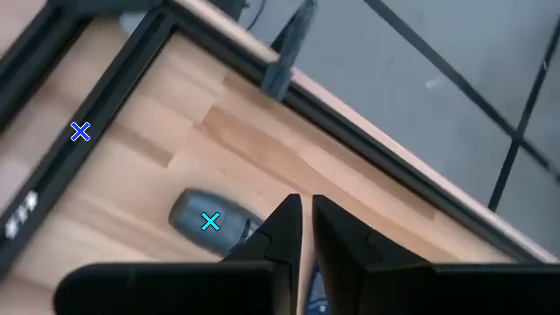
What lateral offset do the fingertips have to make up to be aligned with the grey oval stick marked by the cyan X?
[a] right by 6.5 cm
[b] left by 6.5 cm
b
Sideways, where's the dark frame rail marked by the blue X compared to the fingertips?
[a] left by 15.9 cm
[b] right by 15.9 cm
a
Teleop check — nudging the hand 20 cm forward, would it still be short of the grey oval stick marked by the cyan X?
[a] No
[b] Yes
a
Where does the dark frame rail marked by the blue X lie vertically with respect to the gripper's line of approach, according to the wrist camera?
up by 0.5 cm
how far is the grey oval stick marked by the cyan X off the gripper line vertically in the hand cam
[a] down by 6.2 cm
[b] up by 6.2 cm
a
